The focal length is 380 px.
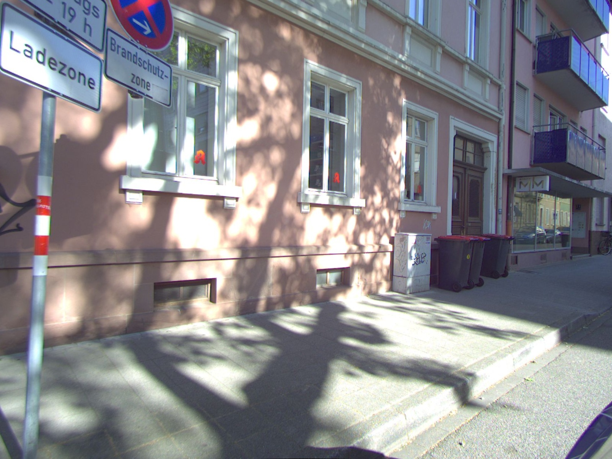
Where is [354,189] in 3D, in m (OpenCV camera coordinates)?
(0.84, -0.66, 6.58)

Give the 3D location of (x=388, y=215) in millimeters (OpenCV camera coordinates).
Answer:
(1551, -252, 7144)

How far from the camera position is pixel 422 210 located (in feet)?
25.9

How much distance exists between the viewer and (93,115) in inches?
153

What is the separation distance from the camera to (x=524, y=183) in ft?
35.6

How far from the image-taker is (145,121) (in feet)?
15.9

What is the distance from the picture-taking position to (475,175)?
9945 mm

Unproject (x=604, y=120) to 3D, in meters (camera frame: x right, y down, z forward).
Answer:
(14.23, -5.00, 17.97)

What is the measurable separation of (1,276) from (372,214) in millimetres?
5250

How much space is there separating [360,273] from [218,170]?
3.00 m

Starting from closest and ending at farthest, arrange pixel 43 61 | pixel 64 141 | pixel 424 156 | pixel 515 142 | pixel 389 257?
pixel 43 61
pixel 64 141
pixel 389 257
pixel 424 156
pixel 515 142

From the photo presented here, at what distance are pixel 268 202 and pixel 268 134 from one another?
3.01 feet

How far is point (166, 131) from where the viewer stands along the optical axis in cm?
501

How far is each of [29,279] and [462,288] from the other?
22.3 feet

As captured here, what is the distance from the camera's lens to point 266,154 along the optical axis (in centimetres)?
531

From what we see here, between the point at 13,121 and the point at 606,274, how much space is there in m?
13.3

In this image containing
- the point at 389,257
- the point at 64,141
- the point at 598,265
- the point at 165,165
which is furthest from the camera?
the point at 598,265

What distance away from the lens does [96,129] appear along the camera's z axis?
392cm

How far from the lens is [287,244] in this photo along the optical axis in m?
5.55

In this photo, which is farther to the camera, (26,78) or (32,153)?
(32,153)

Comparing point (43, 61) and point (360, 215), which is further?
point (360, 215)

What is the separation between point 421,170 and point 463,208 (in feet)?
6.27

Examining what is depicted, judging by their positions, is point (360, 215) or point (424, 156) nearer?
point (360, 215)
